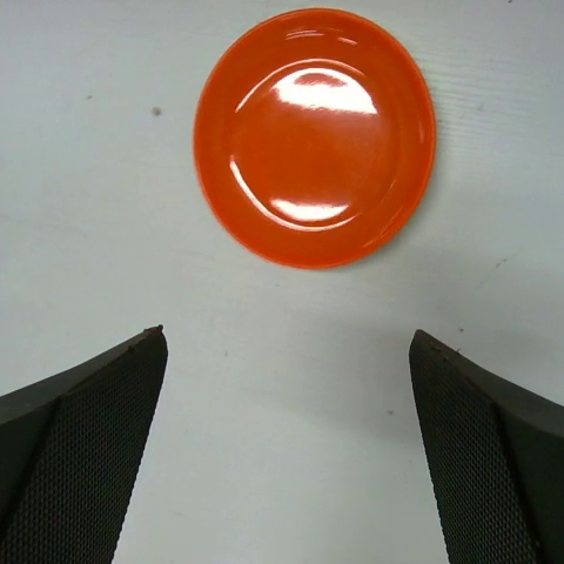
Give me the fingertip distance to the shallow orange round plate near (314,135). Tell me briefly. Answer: Close to 18 cm.
